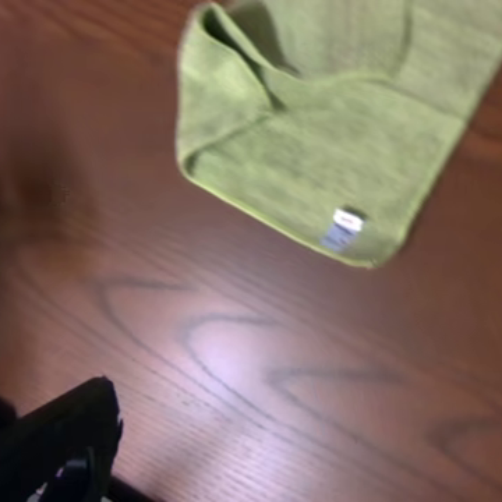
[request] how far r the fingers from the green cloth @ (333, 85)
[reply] About 0.326 meters.
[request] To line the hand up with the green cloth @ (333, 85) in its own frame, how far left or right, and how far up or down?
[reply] Right: 0.020 meters, up: 0.039 meters.
